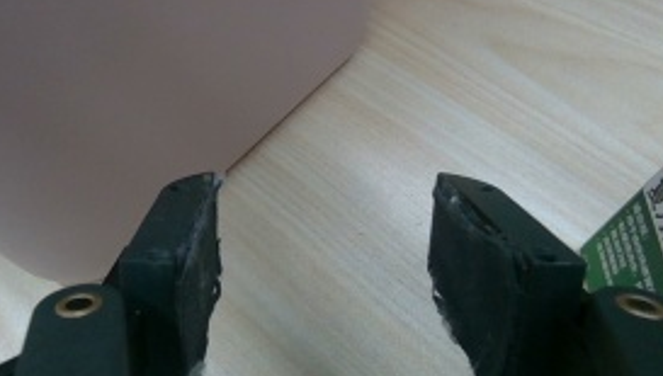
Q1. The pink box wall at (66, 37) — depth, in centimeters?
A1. Around 9.1 cm.

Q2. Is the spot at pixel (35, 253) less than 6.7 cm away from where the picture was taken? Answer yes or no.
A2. No.

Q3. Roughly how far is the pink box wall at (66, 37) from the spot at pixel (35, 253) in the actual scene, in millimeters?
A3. Around 61 mm.

